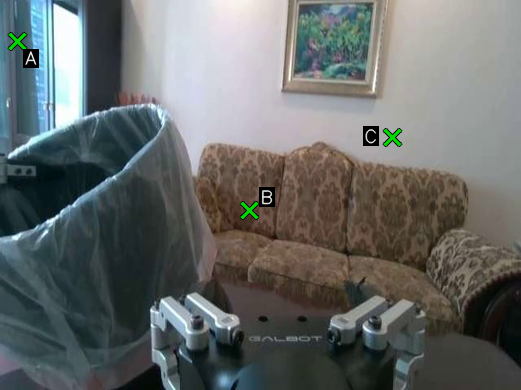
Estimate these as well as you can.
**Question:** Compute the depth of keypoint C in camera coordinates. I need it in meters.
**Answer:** Roughly 2.18 m

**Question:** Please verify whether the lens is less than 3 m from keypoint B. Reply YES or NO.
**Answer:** YES

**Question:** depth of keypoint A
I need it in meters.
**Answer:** Roughly 2.80 m

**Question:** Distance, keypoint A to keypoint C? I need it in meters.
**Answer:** Roughly 3.82 m

